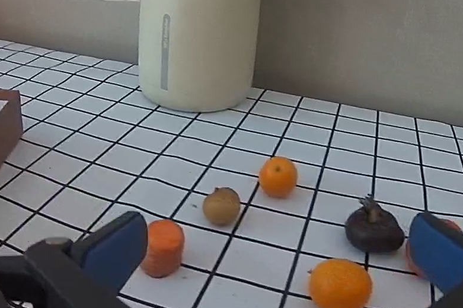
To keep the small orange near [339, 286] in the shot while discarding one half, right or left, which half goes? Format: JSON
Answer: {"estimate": "left"}
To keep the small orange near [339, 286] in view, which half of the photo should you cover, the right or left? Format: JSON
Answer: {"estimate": "left"}
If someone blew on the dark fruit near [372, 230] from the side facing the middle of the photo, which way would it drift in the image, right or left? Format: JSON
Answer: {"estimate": "right"}
